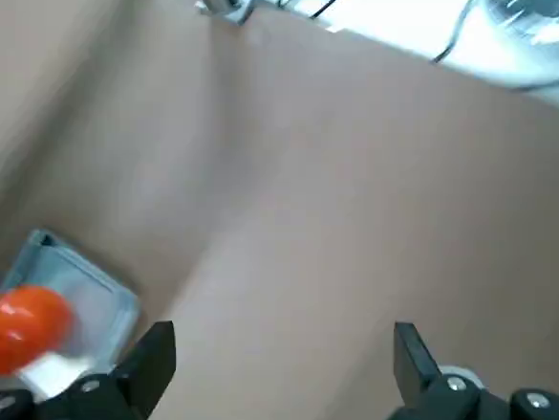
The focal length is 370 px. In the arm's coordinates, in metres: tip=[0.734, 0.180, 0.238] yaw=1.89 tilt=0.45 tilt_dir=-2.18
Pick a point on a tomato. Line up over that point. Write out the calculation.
Tomato: pixel (34, 314)
Spot straight below the gripper: (364, 302)
Offset right in the image ≈ -0.315 m
Offset up in the image ≈ -0.009 m
Image right, in the arm's axes = (cos(yaw), sin(yaw)) = (cos(1.89), sin(1.89)) = (-0.314, 0.949)
Image up, in the arm's axes = (-sin(yaw), cos(yaw)) = (-0.949, -0.314)
Move = offset right × image right + offset up × image up = -0.315 × (-0.314, 0.949) + (-0.009) × (-0.949, -0.314) = (0.107, -0.296) m
Goal = tip + move = (0.734, 0.180) + (0.107, -0.296) = (0.841, -0.116) m
Length of the move = √(0.107² + (-0.296)²) = 0.315 m
Lined up to begin with (within 0.02 m)? 0.315 ≥ 0.02, so no
